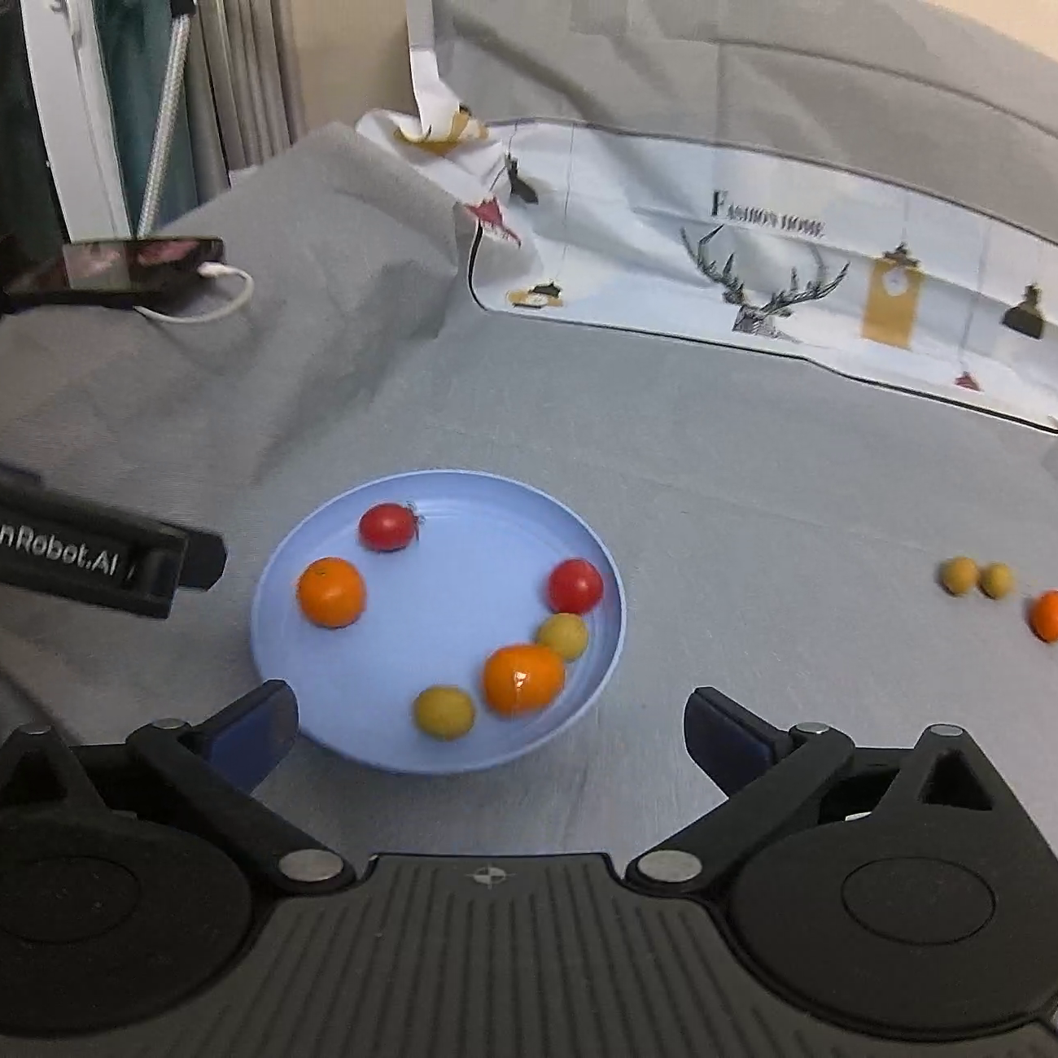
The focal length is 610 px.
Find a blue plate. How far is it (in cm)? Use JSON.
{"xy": [430, 500], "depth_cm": 38.9}
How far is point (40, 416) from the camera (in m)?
0.254
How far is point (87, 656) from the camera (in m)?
0.251
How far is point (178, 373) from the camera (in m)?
0.321
